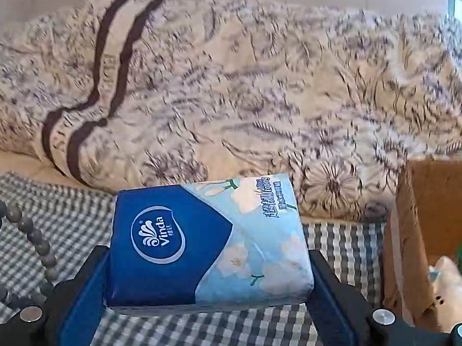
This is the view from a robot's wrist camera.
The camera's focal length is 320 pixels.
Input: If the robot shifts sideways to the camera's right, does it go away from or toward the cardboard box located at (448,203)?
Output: Toward
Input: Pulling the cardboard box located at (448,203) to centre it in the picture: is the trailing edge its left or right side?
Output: Right
